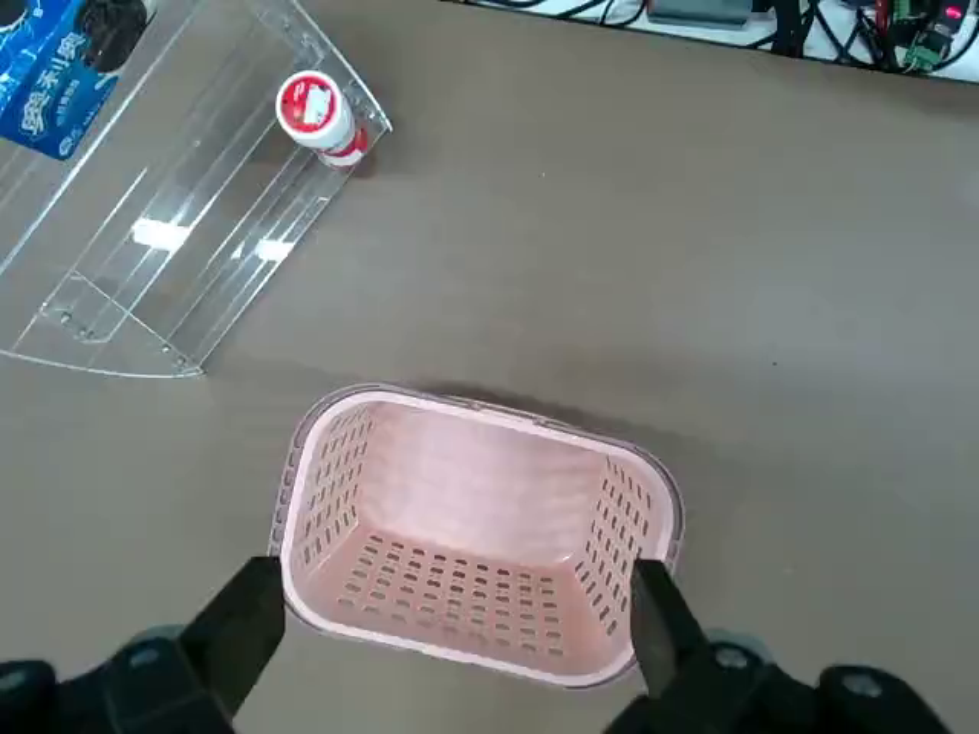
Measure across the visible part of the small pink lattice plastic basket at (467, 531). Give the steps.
Real span ≈ 19.2 cm
Opposite edges: (448, 658), (504, 409)
Apparent span = √((504 - 448)² + (658 - 409)²) = 255 px
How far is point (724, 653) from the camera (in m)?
0.10
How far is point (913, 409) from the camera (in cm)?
61.0
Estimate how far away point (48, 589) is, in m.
0.63
